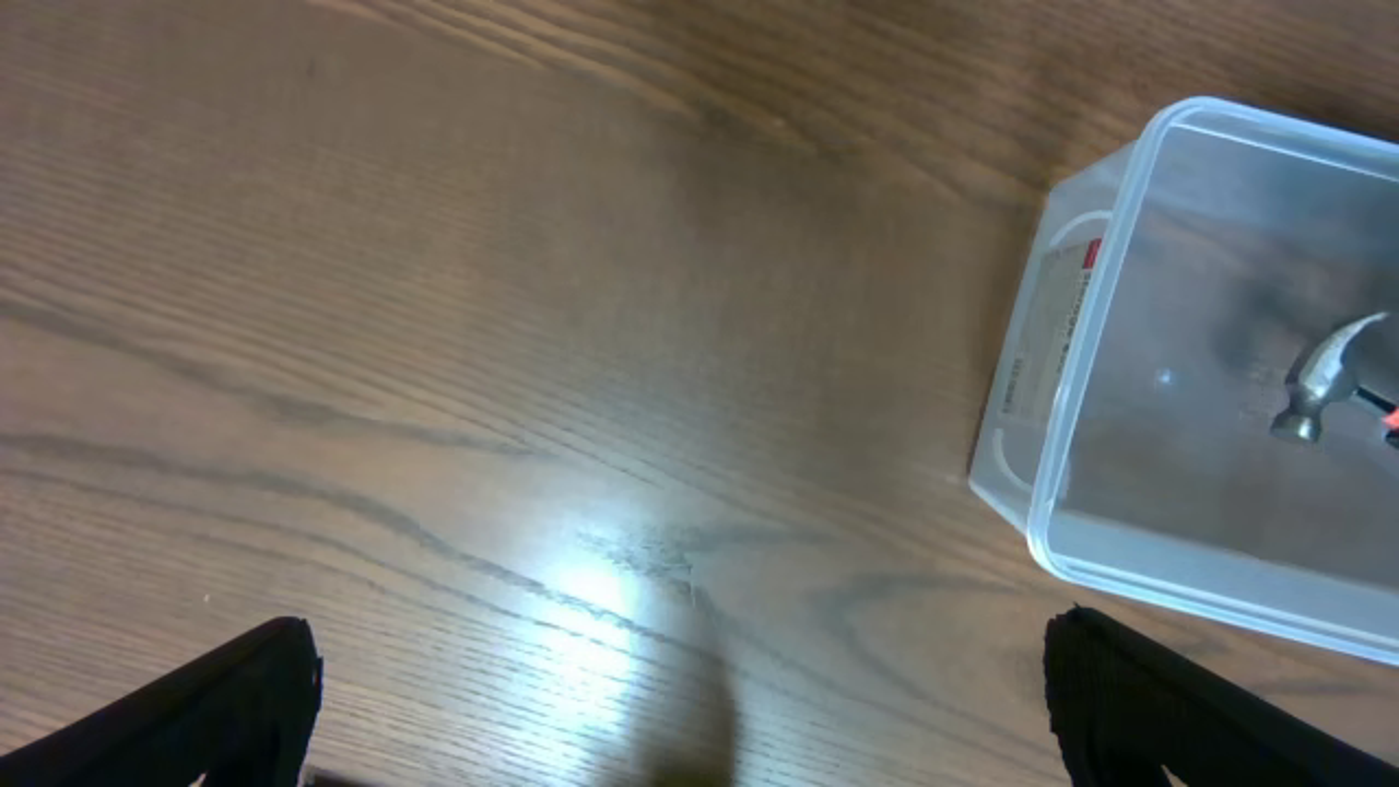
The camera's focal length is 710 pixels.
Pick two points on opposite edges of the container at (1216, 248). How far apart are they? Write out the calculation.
Physical size ≈ 18.5 cm
Edge pixels: (1174, 606), (1297, 121)
Apparent size = √((1297 − 1174)² + (606 − 121)²) = 500 px
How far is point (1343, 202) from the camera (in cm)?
33.3
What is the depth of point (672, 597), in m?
0.367
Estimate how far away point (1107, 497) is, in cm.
36.5
